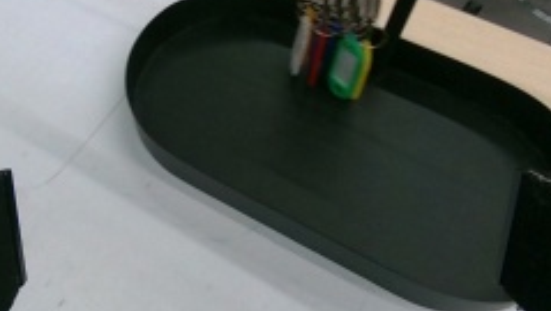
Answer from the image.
### At what distance from the camera does the black oval tray near (363, 169) appear (inches)? It may not be in the frame, in which case answer "can't see it".
13.2 inches

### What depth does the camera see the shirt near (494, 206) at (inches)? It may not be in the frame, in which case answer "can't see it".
can't see it

### Is the camera more than 7.6 inches away from the spot at (148, 243)?
yep

